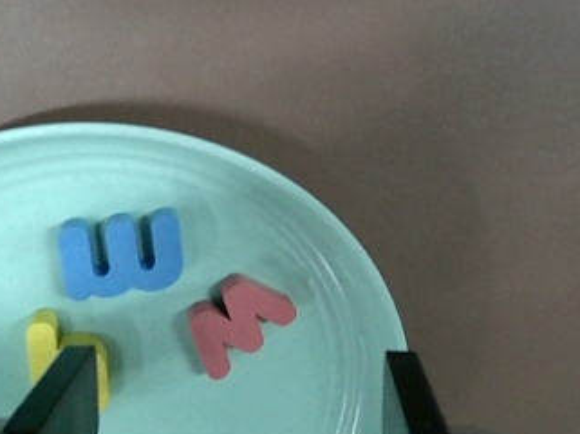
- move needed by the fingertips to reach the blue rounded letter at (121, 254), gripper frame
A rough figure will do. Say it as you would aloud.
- Four centimetres to the left, then two centimetres up, then five centimetres forward.
